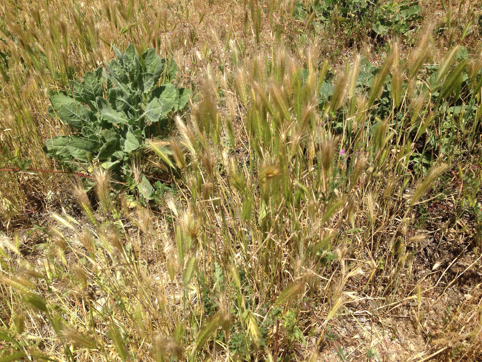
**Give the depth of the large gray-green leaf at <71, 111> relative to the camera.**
107.2 centimeters

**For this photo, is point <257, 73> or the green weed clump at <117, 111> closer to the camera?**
Point <257, 73>

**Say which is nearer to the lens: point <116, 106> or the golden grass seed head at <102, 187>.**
The golden grass seed head at <102, 187>

